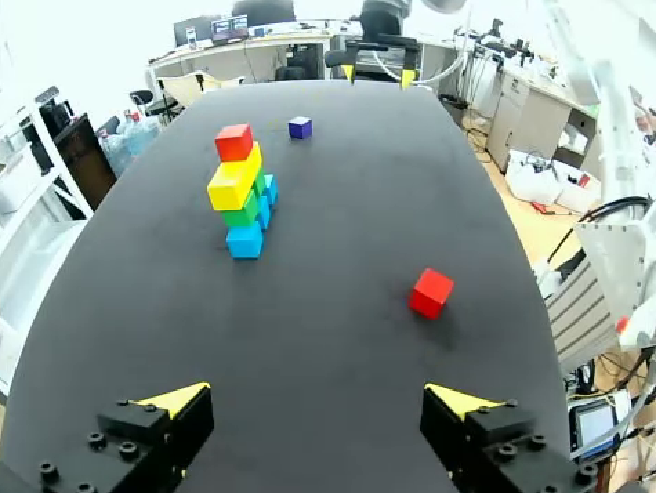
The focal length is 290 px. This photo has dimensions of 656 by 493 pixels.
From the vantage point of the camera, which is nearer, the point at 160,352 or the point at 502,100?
the point at 160,352

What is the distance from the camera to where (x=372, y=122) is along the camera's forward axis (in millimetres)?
555

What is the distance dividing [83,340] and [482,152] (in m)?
2.562

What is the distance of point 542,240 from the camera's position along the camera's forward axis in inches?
55.85

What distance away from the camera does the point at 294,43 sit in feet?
6.527

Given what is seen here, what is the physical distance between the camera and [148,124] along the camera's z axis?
5.625 ft

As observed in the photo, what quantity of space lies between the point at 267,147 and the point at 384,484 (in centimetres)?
50.5

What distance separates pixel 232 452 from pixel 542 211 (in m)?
2.121

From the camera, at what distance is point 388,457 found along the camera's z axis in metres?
0.178

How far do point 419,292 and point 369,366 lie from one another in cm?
8.1

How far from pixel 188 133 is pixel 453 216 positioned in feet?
1.843

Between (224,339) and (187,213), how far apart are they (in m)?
0.210

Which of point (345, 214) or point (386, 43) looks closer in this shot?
point (345, 214)

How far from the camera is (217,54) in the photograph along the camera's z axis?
2.443 metres

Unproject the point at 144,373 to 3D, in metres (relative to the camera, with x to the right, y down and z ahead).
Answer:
(-0.179, 0.118, 0.221)

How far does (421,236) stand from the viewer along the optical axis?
1.109ft

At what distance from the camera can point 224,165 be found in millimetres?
287

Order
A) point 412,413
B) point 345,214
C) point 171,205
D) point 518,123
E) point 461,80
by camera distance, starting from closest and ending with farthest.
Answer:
point 412,413
point 345,214
point 171,205
point 518,123
point 461,80

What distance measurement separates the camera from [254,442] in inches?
7.35

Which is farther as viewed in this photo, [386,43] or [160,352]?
[386,43]

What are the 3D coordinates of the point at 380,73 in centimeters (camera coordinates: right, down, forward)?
(54.7, -179.6, 259.1)

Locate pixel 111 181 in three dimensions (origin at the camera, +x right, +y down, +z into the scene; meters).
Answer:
(-1.529, -0.521, 1.623)

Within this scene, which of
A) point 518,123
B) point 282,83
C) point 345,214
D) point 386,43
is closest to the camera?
point 345,214
